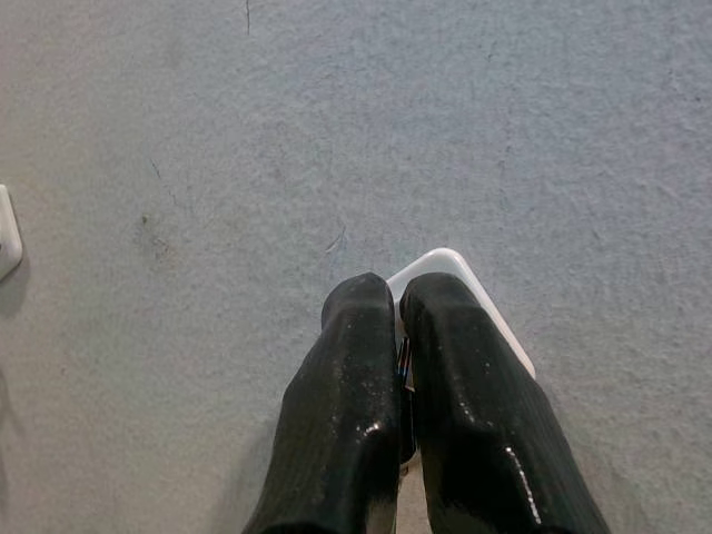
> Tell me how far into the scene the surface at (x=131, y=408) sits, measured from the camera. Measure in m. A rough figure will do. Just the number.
0.17
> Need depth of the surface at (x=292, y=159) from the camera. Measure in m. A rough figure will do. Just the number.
0.14
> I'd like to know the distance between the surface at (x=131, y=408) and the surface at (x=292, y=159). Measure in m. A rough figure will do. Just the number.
0.11
